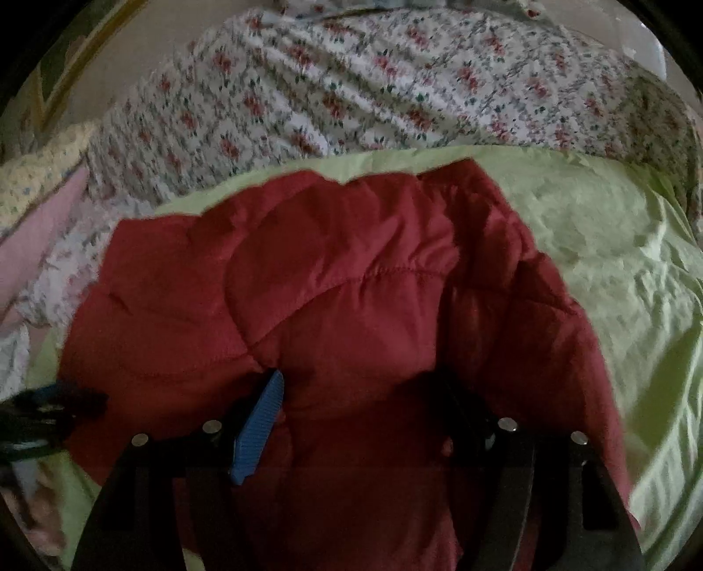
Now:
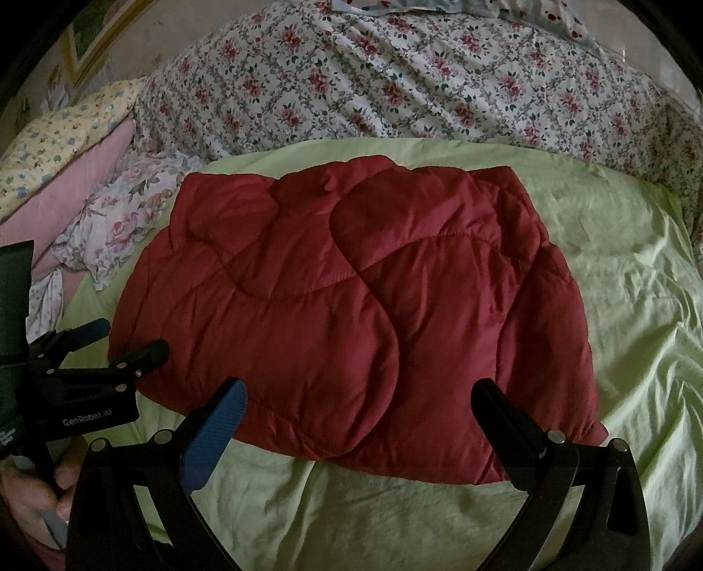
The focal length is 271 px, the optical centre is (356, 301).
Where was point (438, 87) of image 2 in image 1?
[384, 89]
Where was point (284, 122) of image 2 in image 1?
[224, 154]
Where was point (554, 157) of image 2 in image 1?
[528, 151]
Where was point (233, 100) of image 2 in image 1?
[172, 137]
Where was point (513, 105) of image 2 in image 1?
[473, 99]
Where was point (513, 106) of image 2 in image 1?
[473, 100]
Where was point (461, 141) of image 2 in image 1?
[418, 148]
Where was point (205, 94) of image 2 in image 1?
[147, 133]
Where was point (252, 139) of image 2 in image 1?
[195, 177]
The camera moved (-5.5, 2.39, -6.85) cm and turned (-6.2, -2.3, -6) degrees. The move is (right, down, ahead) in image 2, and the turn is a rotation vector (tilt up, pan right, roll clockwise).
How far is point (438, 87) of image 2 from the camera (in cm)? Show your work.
In image 1: (384, 89)
Lens distortion: too large to triangulate
Depth ≈ 36.1 cm
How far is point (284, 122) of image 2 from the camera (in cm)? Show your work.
In image 1: (224, 154)
Lens distortion: too large to triangulate
Depth ≈ 47.1 cm
